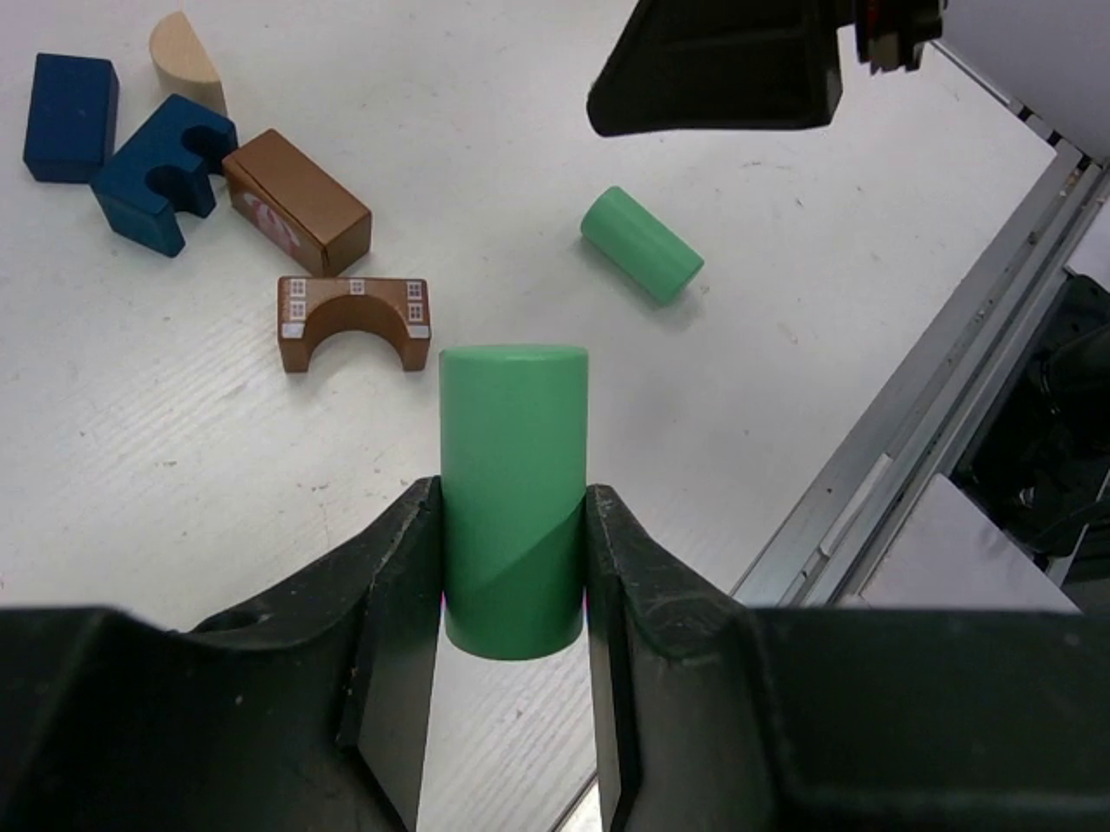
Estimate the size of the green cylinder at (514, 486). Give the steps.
True span ≈ 6.1 cm
Edge pixels: (514, 345), (514, 659)
Span in pixels = 659 − 345 = 314 px
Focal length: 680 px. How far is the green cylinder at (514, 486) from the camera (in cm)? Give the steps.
Depth = focal length × true span ÷ span in pixels = 680 × 6.1 ÷ 314 = 13.2 cm
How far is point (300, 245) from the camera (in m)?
0.29
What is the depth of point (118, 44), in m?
0.33
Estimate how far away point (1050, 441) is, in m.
0.38
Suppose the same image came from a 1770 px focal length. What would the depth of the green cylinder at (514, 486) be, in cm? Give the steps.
Depth = focal length × true span ÷ span in pixels = 1770 × 6.1 ÷ 314 = 34.4 cm
